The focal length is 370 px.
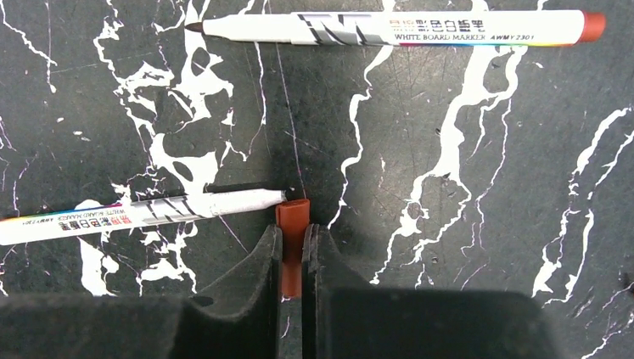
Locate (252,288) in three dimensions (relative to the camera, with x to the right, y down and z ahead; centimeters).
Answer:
(-1.4, 2.4, 8.1)

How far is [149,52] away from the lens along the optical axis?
0.133m

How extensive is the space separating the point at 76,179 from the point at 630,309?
0.803 ft

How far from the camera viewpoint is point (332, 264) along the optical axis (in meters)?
0.098

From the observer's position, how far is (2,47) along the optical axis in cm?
13.4

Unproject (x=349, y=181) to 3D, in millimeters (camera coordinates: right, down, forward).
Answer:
(13, 1, 146)

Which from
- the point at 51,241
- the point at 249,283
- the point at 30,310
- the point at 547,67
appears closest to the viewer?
the point at 30,310

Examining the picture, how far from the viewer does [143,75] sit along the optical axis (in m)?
0.136

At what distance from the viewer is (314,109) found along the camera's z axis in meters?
0.137

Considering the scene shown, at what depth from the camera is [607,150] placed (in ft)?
0.452

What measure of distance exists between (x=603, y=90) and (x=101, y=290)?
222 millimetres

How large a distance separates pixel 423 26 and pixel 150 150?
110mm

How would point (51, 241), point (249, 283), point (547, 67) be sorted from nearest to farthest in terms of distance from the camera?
point (249, 283) < point (547, 67) < point (51, 241)

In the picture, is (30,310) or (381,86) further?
(381,86)

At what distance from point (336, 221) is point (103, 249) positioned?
103 mm

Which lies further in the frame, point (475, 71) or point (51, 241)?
point (51, 241)

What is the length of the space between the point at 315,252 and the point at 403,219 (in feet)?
0.181

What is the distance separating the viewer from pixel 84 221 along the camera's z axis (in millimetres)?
144

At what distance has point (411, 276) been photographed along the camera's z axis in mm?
159

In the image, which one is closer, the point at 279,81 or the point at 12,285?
the point at 279,81

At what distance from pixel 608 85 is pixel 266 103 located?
0.123 metres

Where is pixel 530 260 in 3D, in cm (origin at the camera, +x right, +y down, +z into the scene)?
(9.1, 3.4, 15.4)

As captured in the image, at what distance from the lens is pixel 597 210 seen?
146 mm
